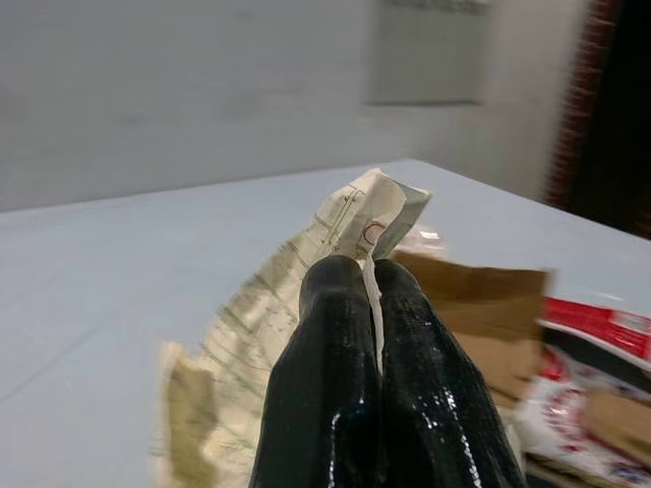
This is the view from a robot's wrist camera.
**Question:** Camera distance of pixel column 299, row 242 in mm? Just the number.
**Answer:** 129

**Question:** Determine whether pixel column 368, row 211 is positioned at a distance of less than 190 millimeters from the camera. Reply YES or NO.
**Answer:** YES

**Question:** What's the depth of pixel column 376, row 256 in this frame in mm? Just the number.
**Answer:** 104

**Question:** Which is at less depth: pixel column 375, row 315 or pixel column 488, row 139?
**Answer:** pixel column 375, row 315

**Question:** what's the real distance pixel column 368, row 211 to pixel column 375, row 315
Measure in mm. Just the number.
**Answer:** 40

**Question:** Depth reading at pixel column 276, row 134 in mm? Just the number.
**Answer:** 852

**Question:** Distance of pixel column 397, row 124 from the lens in mm? Just the number.
**Answer:** 889

